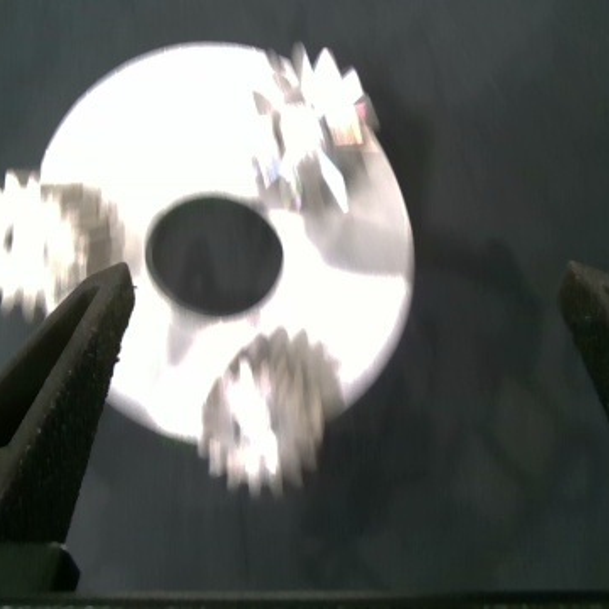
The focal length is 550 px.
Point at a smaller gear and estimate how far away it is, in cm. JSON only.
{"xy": [274, 396], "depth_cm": 18.9}
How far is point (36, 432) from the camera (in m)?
0.079
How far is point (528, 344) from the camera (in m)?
0.192
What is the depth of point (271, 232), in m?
0.191
